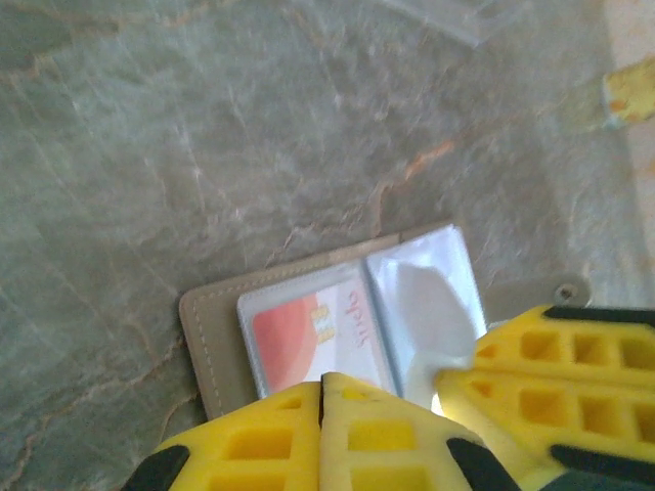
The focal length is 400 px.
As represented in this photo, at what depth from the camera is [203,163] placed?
12.1 centimetres

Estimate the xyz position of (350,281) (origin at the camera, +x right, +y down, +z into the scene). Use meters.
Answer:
(0.011, 0.013, 0.154)

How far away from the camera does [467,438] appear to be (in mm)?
63

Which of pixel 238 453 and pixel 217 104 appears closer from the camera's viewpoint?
pixel 238 453

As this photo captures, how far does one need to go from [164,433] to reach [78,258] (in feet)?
0.16

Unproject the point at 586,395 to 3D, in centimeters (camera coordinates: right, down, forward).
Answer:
(6.8, 3.8, 10.2)

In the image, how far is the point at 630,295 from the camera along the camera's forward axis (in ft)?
1.56

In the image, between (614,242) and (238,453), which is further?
(614,242)

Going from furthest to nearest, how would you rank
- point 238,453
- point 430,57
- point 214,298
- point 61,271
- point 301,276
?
point 430,57 → point 301,276 → point 214,298 → point 61,271 → point 238,453

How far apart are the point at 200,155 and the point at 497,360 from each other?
0.11m

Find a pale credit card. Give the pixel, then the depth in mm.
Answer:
(297, 343), 133 mm

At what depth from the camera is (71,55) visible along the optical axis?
10.0cm

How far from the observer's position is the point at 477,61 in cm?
26.3

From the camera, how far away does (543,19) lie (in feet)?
1.23

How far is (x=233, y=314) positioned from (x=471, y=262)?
5.91 inches

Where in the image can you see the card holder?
(210, 338)

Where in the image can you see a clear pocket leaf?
[425,292]

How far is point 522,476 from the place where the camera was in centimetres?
10.0

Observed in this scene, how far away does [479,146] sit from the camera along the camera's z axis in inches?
9.78

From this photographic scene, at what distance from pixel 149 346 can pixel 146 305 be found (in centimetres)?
1.1
